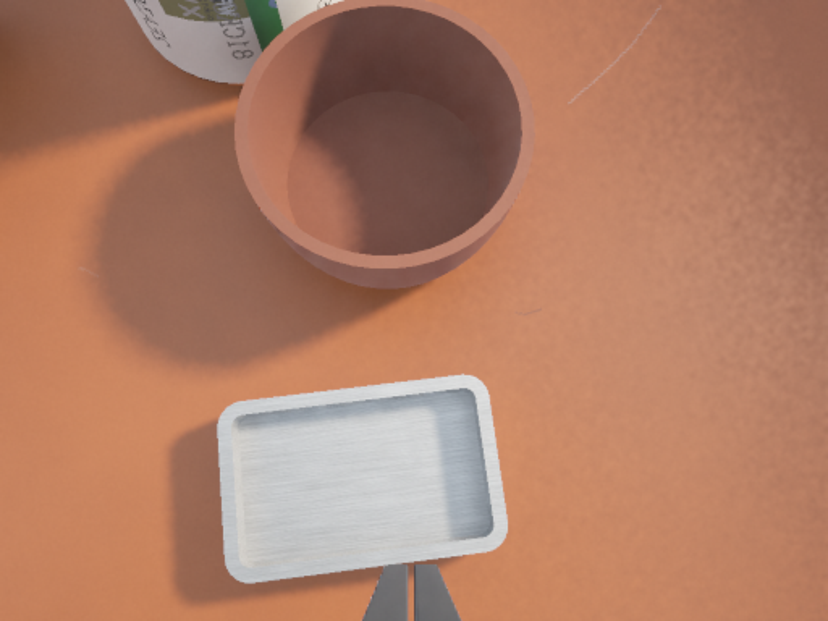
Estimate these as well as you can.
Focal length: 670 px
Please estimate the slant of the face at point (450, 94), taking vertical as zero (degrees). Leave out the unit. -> 12
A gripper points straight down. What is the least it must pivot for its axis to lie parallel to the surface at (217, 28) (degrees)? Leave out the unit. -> 0
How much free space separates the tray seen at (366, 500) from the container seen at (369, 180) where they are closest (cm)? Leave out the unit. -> 2.5
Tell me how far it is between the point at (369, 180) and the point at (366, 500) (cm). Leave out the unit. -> 8.9
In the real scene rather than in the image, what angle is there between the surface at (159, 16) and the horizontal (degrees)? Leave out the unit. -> 90
